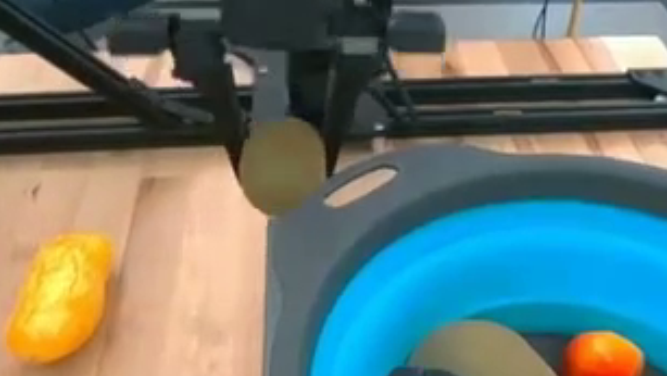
The camera sees pixel [237, 266] at a depth of 21.7 inches.
Pixel [127, 207] and pixel [411, 318] are 16.0 inches apart.
Checking pixel [233, 261] against pixel [572, 342], the one with less depth is pixel [572, 342].
The actual distance between pixel [233, 261] and pixel [250, 301] is close to 1.8 inches.
Comparing pixel [127, 207] and pixel [411, 318], the smaller distance from the camera belongs to pixel [411, 318].
Between pixel [544, 166] and pixel [250, 301], the one more in the foreground is pixel [544, 166].
The distance from pixel [572, 342] to pixel [544, 166] is 2.9 inches.
